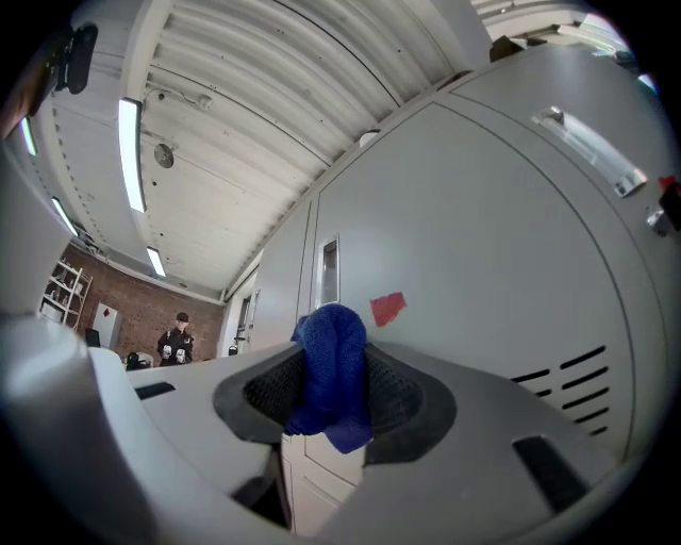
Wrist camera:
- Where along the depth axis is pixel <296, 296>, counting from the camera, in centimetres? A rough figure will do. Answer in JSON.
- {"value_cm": 24}
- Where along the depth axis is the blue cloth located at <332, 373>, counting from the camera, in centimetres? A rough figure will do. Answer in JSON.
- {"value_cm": 8}
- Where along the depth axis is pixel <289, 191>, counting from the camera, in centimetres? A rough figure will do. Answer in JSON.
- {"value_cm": 148}
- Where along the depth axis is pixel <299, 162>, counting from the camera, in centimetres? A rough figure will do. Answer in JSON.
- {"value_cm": 122}
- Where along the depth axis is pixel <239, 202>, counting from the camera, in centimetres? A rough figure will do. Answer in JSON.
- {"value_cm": 154}
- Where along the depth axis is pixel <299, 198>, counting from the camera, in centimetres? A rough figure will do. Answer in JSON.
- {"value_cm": 157}
